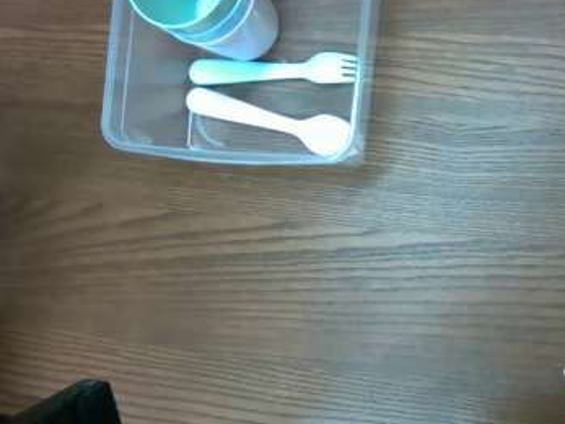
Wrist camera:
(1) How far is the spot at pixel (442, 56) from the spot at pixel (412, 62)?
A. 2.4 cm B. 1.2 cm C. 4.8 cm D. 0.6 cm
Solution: A
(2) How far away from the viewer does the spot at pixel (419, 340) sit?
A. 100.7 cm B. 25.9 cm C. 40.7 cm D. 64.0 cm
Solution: C
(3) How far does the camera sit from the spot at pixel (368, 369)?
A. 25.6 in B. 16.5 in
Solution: B
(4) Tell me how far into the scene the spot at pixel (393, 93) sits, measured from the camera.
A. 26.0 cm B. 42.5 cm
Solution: B
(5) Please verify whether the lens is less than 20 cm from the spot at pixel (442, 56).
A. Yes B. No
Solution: B
